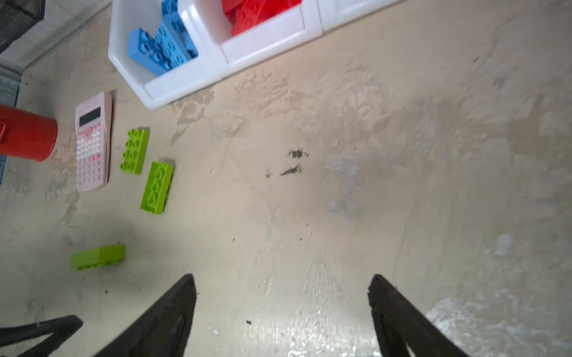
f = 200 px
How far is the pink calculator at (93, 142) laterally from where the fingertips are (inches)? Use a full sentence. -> Compared with the fingertips, the pink calculator at (93, 142) sits off to the side by 12.4in to the left.
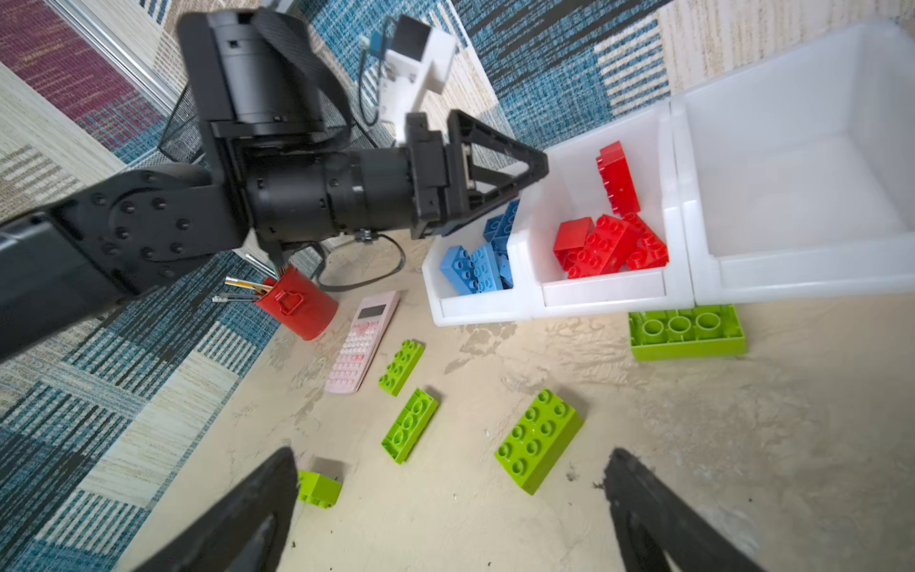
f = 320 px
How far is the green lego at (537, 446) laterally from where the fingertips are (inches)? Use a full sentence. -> Compared with the fingertips, the green lego at (537, 446) sits off to the side by 2.4in to the right.
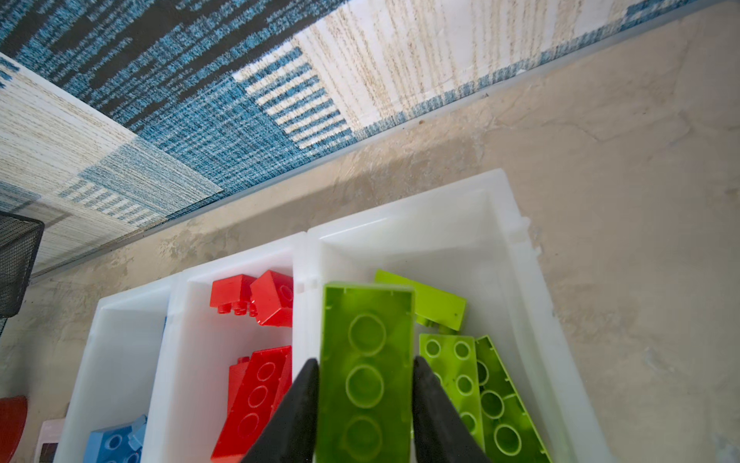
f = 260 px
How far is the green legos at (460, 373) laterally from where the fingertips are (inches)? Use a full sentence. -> Compared with the fingertips, the green legos at (460, 373) sits off to the side by 2.1in to the right.
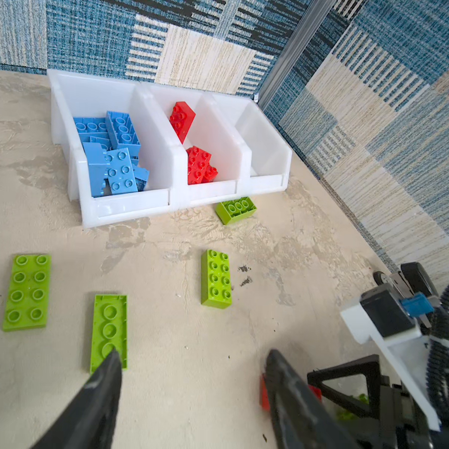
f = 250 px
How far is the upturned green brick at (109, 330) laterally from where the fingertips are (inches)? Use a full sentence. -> Compared with the fingertips, the upturned green brick at (109, 330) sits off to the side by 3.0in to the left.
